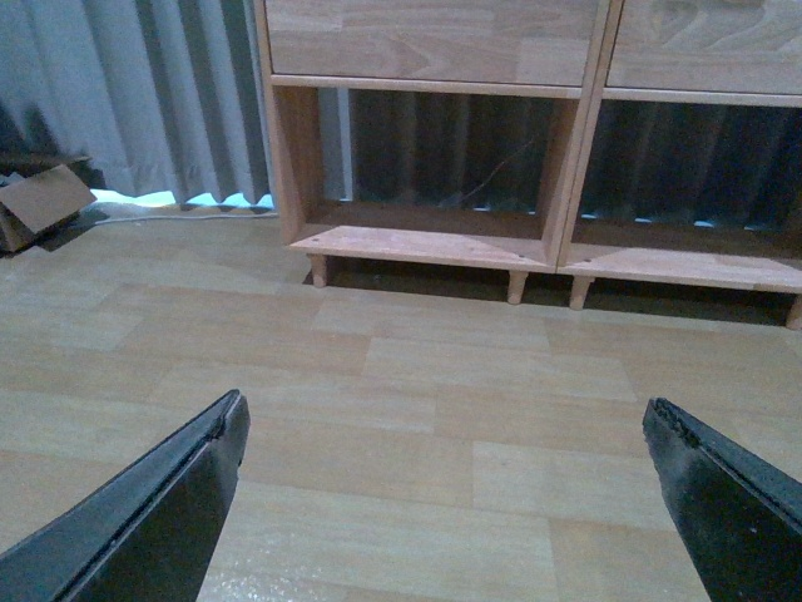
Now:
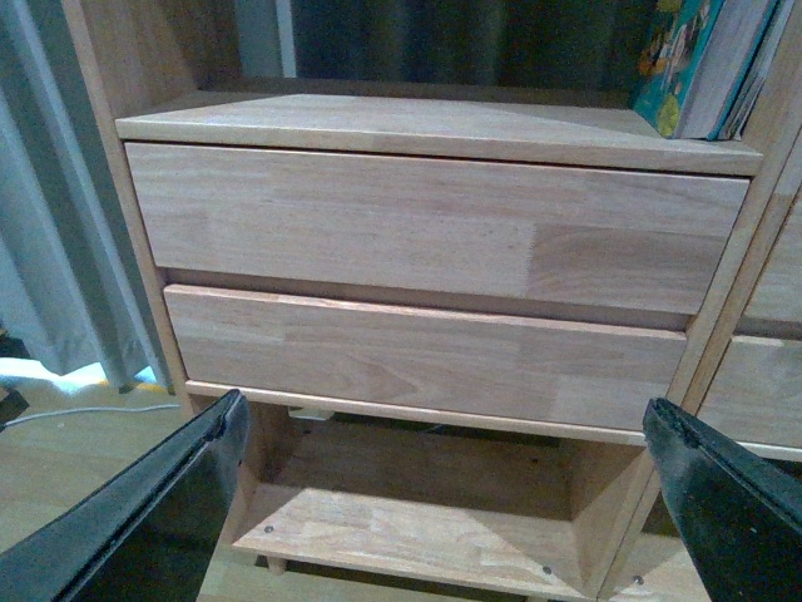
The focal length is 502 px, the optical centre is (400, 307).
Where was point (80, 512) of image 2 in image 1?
on the gripper
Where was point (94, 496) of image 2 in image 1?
on the gripper
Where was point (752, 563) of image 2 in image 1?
on the gripper
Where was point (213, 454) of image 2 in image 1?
on the gripper
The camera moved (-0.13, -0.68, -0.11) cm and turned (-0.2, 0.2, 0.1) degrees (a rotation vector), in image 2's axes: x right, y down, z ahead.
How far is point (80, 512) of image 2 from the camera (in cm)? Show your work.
Same point in image 1: it moves with the camera, so can't triangulate
Depth: about 6.6 cm
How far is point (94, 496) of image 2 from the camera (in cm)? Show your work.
Same point in image 1: it moves with the camera, so can't triangulate
Depth: about 7.0 cm
